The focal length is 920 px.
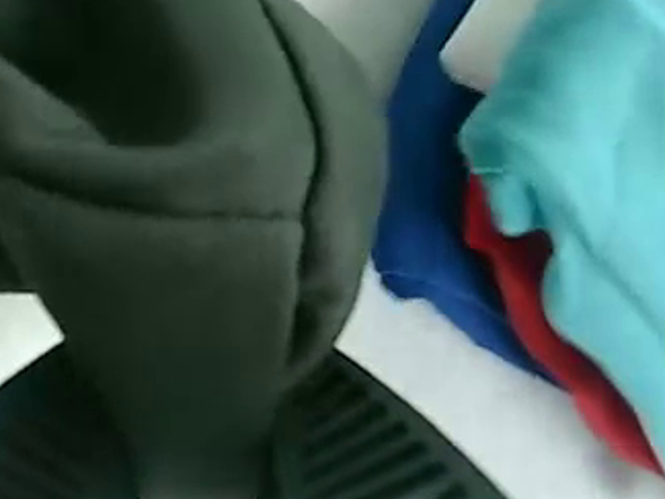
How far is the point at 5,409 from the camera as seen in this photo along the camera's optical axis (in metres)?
0.103

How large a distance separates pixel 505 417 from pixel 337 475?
13.2cm

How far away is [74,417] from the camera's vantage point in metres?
0.106

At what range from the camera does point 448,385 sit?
22.0 centimetres

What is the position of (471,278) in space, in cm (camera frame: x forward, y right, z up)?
(18.9, 2.8, -0.6)

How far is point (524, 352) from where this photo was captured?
20.1 cm

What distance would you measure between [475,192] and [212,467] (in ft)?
0.299

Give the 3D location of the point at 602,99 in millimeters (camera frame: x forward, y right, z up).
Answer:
(145, 42, 23)

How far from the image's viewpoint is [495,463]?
224mm

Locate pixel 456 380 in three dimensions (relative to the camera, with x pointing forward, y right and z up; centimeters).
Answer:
(22.1, 2.9, -3.0)

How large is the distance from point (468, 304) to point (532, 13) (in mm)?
60

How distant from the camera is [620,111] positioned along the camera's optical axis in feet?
0.479

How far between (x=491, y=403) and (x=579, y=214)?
9.1 cm

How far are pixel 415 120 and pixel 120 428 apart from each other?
0.108 metres

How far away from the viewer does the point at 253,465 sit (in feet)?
0.388

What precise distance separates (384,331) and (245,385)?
0.107m

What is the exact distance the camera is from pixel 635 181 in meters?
0.146

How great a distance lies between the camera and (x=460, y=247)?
7.45 inches
